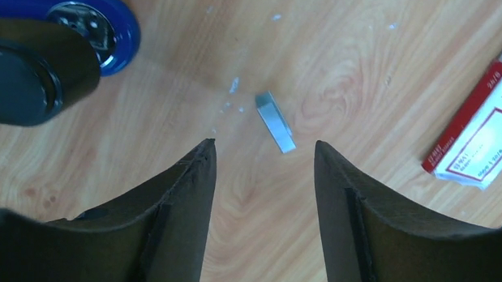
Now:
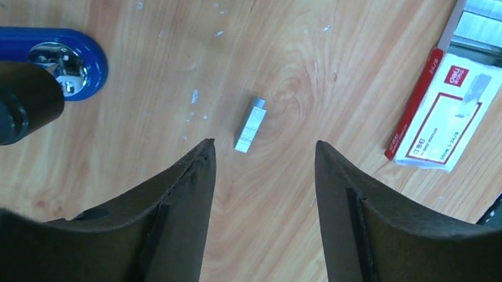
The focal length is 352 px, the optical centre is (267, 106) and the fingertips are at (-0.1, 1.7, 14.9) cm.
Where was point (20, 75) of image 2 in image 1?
[54, 40]
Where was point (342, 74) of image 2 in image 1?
[397, 77]
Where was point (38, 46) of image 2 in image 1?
[61, 6]
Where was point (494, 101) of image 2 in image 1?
out of view
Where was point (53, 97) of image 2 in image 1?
[88, 71]
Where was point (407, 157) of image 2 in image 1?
[447, 171]
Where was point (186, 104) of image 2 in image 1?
[223, 93]
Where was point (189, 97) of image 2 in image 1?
[228, 85]
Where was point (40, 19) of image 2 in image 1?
out of view
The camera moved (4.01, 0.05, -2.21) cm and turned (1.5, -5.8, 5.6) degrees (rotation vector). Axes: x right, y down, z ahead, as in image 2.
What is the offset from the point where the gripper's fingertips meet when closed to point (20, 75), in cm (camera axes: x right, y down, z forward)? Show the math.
Same point in image 1: (54, 40)
Lens distortion: small
Without the rotation = (54, 40) rotated by (-1.5, 5.8, -5.6) degrees = (96, 71)
Shift in x = 96 - 20 = 76 px
Pixels from centre = 96 - 267 = -171 px
Depth = (focal length * move right - pixels from centre * move ahead) / shift = (352 * 4.01 - (-171) * (-2.21)) / 76 = (1411.52 - 377.91) / 76 = 1033.61 / 76 = 13.6 cm
Right of the camera ≈ -9.7 cm
Down from the camera ≈ -1.2 cm
From the fingertips = (right, down, depth) - fingertips = (-9.7, -1.2, 13.6) - (-0.1, 1.7, 14.9) = (-9.6, -2.9, -1.3) cm
Between the fingers? no
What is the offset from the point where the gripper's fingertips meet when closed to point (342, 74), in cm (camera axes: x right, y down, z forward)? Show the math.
Same point in image 1: (397, 77)
Lens distortion: small
Without the rotation = (397, 77) rotated by (-1.5, 5.8, -5.6) degrees = (436, 70)
Shift in x = 436 - 342 = 94 px
Pixels from centre = 436 - 267 = 169 px
Depth = (focal length * move right - pixels from centre * move ahead) / shift = (352 * 4.01 - 169 * (-2.21)) / 94 = (1411.52 - (-373.49)) / 94 = 1785.01 / 94 = 19.0 cm
Right of the camera = (x - centre x) * depth / focal length = (342 - 267) * 19.0 / 352 = 4.0 cm
Down from the camera = (y - centre y) * depth / focal length = (74 - 106) * 19.0 / 352 = -1.7 cm
From the fingertips = (right, down, depth) - fingertips = (4.0, -1.7, 19.0) - (-0.1, 1.7, 14.9) = (4.1, -3.4, 4.1) cm
Between the fingers? no
